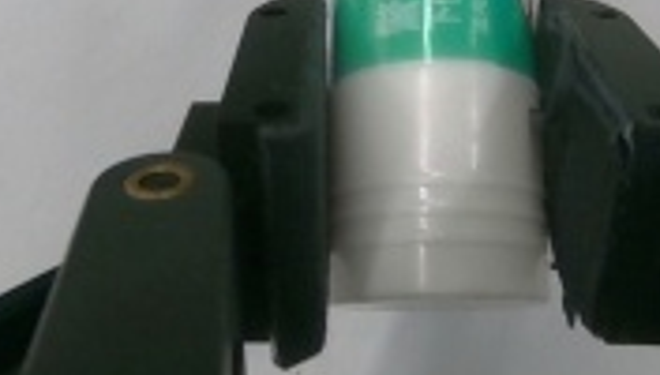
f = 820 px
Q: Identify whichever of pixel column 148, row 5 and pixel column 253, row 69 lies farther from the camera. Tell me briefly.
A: Pixel column 148, row 5, by depth.
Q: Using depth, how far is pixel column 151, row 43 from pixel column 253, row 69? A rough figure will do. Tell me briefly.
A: 0.11 m
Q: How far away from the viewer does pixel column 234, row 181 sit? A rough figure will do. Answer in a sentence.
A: It's about 0.08 m away.
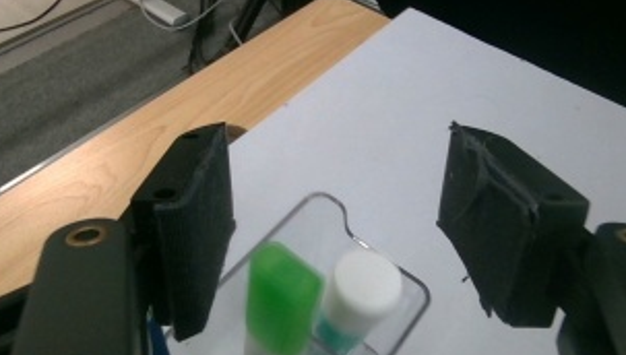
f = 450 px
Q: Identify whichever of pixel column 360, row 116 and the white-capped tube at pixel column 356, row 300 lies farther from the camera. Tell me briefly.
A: Pixel column 360, row 116, by depth.
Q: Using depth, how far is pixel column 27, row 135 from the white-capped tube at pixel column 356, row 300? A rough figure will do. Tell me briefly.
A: 1.35 m
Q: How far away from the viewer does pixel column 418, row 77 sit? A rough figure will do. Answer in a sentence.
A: It's about 0.40 m away.
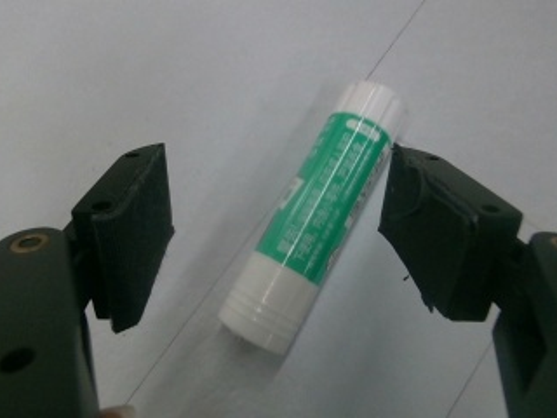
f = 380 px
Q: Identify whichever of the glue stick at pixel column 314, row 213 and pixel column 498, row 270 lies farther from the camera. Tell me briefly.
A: The glue stick at pixel column 314, row 213, by depth.
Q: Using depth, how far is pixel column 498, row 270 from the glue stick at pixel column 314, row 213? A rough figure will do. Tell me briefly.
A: 0.06 m
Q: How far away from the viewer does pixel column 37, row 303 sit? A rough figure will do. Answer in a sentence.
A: It's about 0.06 m away.
